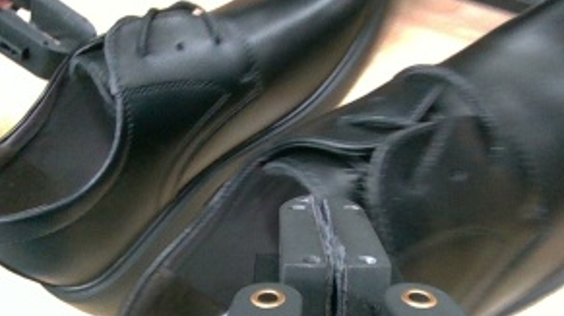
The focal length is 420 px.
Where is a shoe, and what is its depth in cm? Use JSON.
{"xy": [188, 86], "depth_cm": 19.3}
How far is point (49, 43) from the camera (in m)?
0.224
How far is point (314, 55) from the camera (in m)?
0.233
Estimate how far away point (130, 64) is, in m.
0.181
